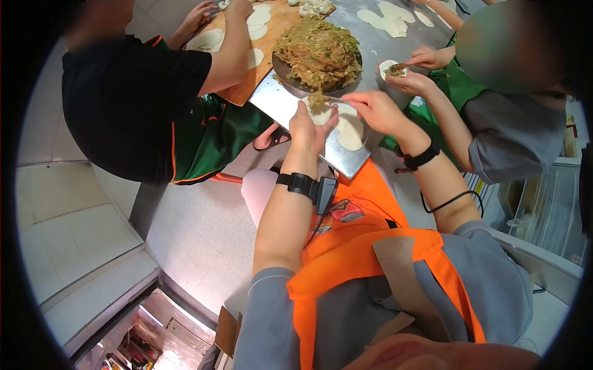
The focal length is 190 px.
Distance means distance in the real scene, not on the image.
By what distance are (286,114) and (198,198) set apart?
0.93 meters

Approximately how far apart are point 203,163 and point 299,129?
0.960 ft

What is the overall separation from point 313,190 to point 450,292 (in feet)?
0.93

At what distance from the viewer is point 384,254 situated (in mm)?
227

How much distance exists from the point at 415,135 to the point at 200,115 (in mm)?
508

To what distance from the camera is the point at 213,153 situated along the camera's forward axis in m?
0.47

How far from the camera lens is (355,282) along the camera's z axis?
21.5 centimetres

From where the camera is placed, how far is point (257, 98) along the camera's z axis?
0.44m

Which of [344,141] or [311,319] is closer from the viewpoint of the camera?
[311,319]

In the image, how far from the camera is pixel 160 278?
3.631 ft

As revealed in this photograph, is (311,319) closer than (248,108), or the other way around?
(311,319)

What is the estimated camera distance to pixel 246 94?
16.79 inches

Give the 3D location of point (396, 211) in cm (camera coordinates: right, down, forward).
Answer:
(27.0, 5.8, 50.6)

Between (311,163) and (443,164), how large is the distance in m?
0.25

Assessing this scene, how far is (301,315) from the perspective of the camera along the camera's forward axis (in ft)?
0.63

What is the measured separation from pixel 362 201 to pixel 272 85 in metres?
0.40

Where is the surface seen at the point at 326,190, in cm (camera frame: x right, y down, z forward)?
(4.0, -0.2, 34.0)

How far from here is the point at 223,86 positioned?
322mm

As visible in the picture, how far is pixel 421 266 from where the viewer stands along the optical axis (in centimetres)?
20.5

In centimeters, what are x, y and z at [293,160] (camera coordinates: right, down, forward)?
(-2.0, -5.7, 34.7)
